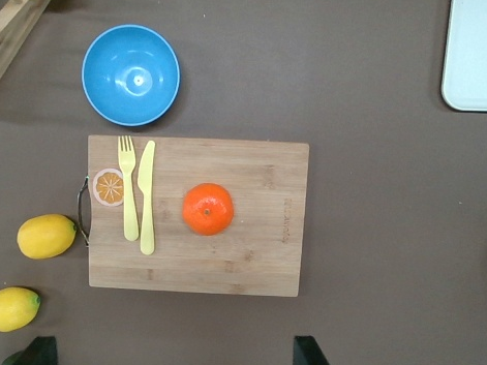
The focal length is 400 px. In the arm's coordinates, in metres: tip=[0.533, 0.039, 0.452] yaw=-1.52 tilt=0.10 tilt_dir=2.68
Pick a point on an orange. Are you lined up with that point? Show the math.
Orange: at (209, 204)
Spot straight below the gripper: (208, 186)
Gap right in the picture ~ 0.001 m
Gap up in the picture ~ -0.020 m
Picture right, in the arm's axes = (cos(yaw), sin(yaw)) = (cos(-1.52), sin(-1.52)) = (0.051, -0.999)
Picture up, in the arm's axes = (-sin(yaw), cos(yaw)) = (0.999, 0.051)
Move = gap right * picture right + gap up * picture up = 0.001 * (0.051, -0.999) + (-0.020) * (0.999, 0.051) = (-0.020, -0.002) m
Target = tip + move = (0.533, 0.039) + (-0.020, -0.002) = (0.513, 0.037) m
Distance to move = sqrt((-0.020)**2 + (-0.002)**2) = 0.02010 m
Lined up (within 0.02 m)? 0.02010 >= 0.02, so no
